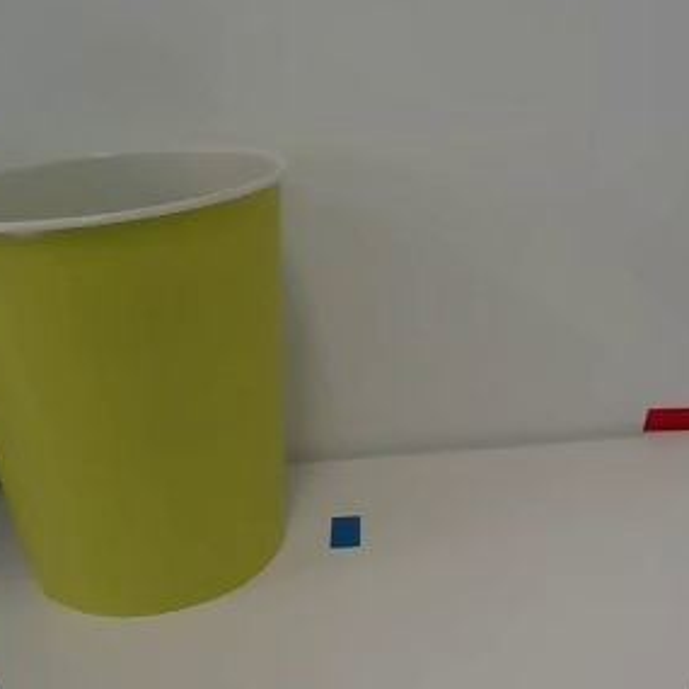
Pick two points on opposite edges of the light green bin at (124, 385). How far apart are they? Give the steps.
Physical size ~ 27.9 cm
Opposite edges: (86, 160), (98, 612)
Size in the image = sqrt((98 - 86)**2 + (612 - 160)**2) = 452 px
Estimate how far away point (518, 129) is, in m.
0.609
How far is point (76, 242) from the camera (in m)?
0.422
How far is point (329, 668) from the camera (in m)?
0.480
